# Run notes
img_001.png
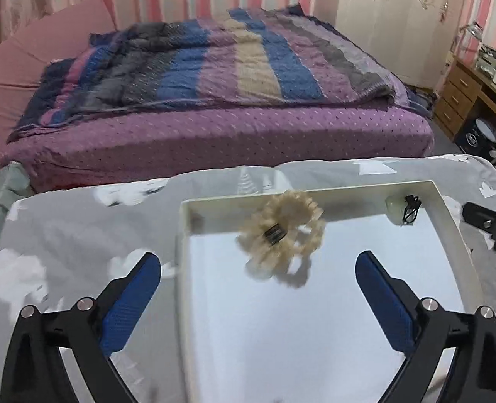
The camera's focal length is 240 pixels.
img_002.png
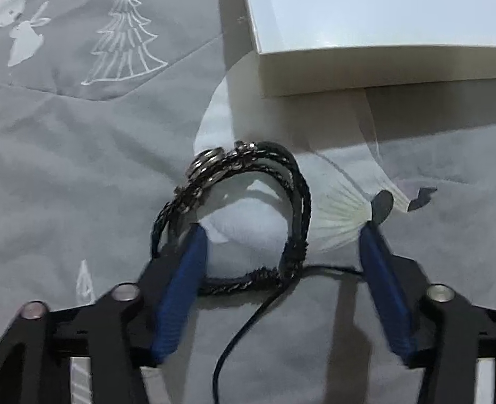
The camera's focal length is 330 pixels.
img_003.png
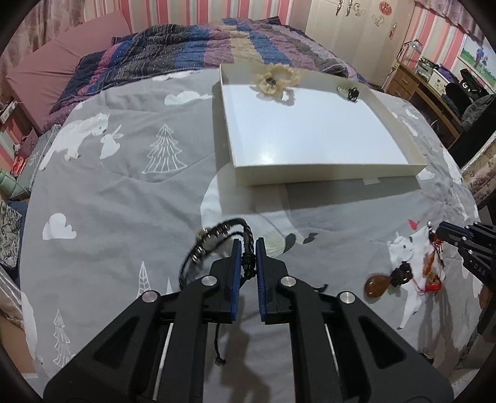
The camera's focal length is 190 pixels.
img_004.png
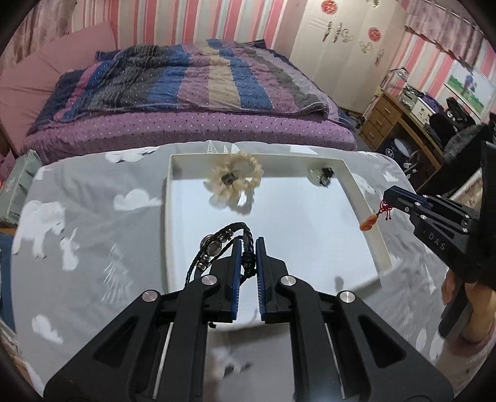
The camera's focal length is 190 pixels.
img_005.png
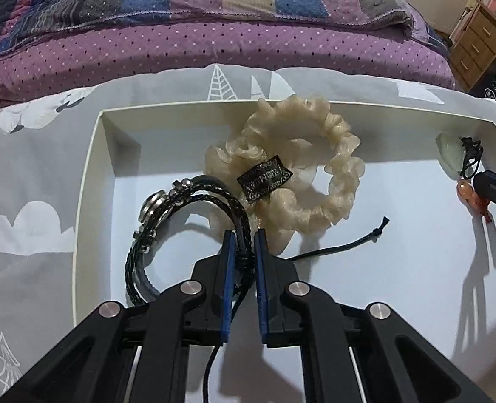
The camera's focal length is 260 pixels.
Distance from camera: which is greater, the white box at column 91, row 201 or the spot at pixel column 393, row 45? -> the spot at pixel column 393, row 45
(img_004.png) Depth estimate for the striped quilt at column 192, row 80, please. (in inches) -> 36.9 inches
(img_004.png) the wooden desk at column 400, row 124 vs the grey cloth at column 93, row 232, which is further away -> the wooden desk
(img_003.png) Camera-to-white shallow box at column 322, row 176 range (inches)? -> 7.8 inches
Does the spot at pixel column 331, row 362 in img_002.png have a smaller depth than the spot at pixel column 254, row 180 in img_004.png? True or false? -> true
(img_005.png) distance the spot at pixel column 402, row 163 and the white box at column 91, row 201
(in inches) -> 7.7 inches
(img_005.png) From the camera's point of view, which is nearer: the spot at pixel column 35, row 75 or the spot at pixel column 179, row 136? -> the spot at pixel column 179, row 136
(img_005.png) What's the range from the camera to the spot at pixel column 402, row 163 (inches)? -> 6.5 inches
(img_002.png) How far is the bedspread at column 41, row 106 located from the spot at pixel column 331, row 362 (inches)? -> 7.9 inches
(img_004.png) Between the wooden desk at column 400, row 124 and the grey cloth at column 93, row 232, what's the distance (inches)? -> 96.7 inches
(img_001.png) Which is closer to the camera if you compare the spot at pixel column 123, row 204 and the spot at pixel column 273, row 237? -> the spot at pixel column 273, row 237
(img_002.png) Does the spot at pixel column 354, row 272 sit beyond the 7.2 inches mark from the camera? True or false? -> false
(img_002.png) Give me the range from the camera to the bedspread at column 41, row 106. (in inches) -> 6.4 inches
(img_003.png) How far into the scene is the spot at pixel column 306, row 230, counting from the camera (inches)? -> 7.0 inches
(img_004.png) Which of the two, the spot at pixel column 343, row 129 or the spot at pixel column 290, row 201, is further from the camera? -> the spot at pixel column 343, row 129
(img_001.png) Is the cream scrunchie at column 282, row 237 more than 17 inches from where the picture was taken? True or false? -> false
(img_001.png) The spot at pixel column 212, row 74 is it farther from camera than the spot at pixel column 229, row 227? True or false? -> true
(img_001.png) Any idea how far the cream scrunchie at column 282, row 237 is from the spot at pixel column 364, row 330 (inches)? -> 5.0 inches
